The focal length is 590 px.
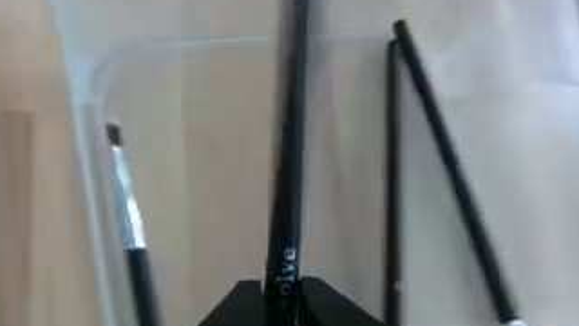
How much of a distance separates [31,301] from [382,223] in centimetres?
11.1

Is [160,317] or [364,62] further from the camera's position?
[364,62]

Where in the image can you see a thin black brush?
(290, 125)

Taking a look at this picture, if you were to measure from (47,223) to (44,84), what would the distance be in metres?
0.043

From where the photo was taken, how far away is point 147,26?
0.635ft

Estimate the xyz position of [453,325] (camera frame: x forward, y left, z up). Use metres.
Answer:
(0.190, -0.052, -0.052)

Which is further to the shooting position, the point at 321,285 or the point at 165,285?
the point at 165,285

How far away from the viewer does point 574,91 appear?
0.240 m

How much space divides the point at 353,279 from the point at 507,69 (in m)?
0.106

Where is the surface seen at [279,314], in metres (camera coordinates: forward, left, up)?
(0.094, 0.002, -0.024)

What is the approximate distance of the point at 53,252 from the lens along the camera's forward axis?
0.168 meters

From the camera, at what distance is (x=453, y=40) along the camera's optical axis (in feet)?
0.754

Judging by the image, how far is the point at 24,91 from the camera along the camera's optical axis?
0.176 metres

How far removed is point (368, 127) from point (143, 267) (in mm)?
89

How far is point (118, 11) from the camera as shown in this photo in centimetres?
19.2

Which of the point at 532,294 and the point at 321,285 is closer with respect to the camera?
the point at 321,285

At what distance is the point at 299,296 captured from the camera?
0.105m

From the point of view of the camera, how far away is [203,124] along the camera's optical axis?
187 mm
